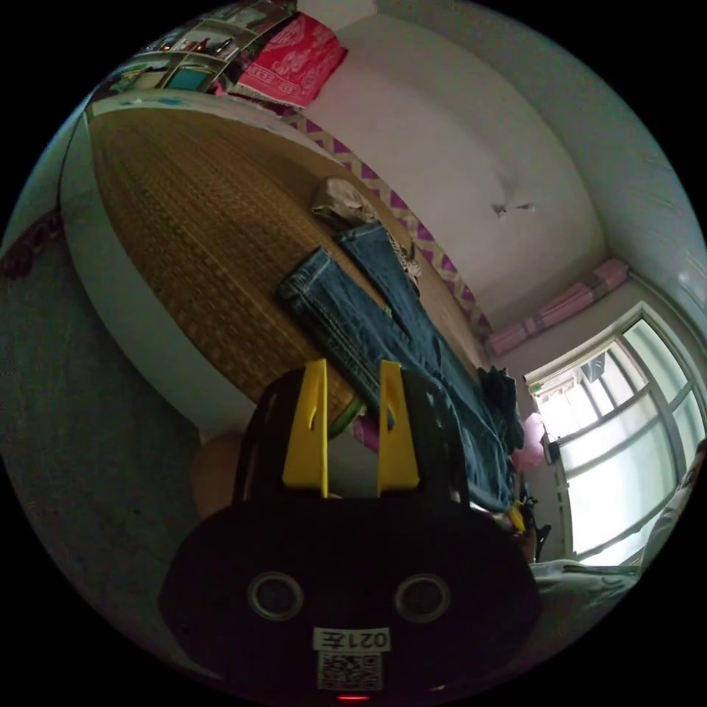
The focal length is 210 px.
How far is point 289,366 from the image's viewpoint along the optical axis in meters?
0.223

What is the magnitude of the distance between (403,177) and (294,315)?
88.39 inches

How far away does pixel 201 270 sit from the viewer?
18.2 cm

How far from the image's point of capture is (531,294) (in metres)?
1.906

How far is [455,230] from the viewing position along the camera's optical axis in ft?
5.855

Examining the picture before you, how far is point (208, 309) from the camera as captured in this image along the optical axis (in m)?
0.175

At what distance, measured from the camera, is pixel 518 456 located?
1207 mm

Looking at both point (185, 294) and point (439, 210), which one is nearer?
point (185, 294)

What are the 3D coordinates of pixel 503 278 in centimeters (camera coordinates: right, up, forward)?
(166.4, 93.4, 193.6)

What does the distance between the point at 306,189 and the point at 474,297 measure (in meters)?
2.295

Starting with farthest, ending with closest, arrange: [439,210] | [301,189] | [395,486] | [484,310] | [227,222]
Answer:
[484,310] → [439,210] → [301,189] → [227,222] → [395,486]

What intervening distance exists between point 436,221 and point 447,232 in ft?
0.542

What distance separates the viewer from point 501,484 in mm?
597

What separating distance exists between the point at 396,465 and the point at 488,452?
31.04 inches

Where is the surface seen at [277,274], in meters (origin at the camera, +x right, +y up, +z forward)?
(-0.116, 0.122, 0.268)

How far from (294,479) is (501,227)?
8.484 feet

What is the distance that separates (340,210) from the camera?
0.429 meters

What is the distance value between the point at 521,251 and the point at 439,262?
0.973 meters

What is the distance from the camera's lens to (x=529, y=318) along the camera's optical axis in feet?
6.015

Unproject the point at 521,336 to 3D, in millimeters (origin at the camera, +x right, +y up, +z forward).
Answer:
(1874, 275, 1941)

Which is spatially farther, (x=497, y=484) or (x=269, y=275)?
(x=497, y=484)

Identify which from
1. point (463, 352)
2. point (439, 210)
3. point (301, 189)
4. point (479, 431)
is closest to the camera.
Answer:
point (301, 189)

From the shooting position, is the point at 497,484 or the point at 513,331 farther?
the point at 513,331
